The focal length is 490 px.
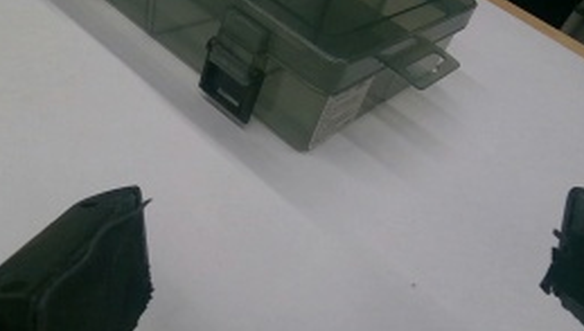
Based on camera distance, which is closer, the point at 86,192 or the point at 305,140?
the point at 86,192

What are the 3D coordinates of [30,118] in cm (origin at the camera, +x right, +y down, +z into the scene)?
(-9.3, -1.7, 17.7)

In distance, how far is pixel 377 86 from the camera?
8.58 inches

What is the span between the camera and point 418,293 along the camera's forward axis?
16.6cm

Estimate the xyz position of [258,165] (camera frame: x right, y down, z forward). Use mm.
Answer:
(-13, 0, 192)

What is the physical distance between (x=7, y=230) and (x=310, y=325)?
0.093 metres

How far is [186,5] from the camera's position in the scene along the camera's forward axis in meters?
0.207

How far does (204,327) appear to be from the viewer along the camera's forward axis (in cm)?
13.8

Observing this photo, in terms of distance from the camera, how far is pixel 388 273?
17.0cm

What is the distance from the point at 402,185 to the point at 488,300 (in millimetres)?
58

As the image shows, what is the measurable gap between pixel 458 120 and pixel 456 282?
0.364ft

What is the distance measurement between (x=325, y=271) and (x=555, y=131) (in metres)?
0.190

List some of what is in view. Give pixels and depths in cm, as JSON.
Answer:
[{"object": "box", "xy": [260, 10], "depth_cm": 18.3}]

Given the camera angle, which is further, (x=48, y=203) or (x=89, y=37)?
(x=89, y=37)

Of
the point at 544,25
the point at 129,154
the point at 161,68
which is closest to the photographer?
the point at 129,154

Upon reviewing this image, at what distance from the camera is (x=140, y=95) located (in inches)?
7.96

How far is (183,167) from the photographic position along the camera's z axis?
7.07 inches

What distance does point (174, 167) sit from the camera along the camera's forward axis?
0.179m
